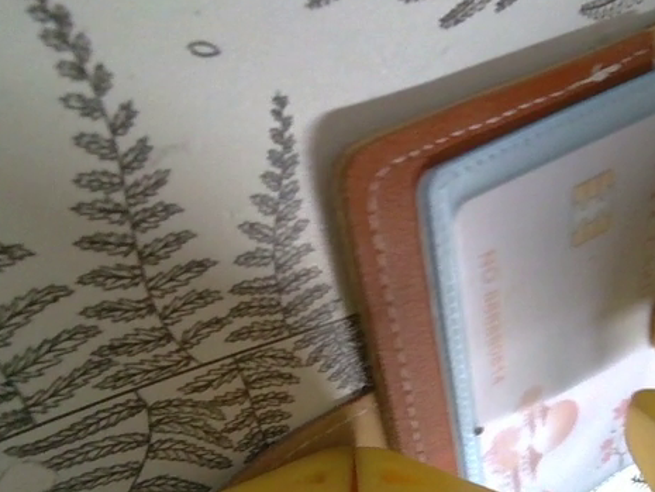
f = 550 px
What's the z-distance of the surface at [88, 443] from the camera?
71mm
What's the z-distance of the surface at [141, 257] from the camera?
65mm
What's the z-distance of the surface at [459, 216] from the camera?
76mm
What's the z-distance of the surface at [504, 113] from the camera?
77mm
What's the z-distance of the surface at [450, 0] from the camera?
72mm
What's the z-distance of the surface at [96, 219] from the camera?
62mm
